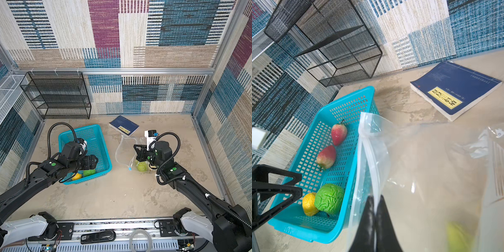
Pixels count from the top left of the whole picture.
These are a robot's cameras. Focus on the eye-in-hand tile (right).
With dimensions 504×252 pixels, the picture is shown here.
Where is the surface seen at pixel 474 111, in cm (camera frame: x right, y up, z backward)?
(21.3, 3.1, -31.8)

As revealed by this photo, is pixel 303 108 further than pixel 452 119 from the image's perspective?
Yes

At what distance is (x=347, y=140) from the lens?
0.50 meters

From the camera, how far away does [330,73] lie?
78.4 centimetres

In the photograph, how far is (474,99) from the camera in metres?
0.32

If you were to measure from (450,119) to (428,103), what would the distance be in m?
0.09

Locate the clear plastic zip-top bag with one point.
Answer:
(426, 174)

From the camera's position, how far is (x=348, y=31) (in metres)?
0.48

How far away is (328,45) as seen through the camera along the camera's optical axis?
2.132 feet

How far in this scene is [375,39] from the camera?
1.676 ft

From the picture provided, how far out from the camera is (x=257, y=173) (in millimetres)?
265

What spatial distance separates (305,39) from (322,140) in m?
0.48

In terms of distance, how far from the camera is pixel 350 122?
525mm

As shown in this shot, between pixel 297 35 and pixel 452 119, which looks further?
pixel 297 35

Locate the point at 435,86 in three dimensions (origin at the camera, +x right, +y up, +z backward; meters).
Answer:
(0.160, 0.102, -0.398)

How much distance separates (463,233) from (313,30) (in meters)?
0.79

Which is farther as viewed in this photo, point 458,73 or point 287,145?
point 287,145

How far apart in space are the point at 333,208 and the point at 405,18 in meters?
0.54
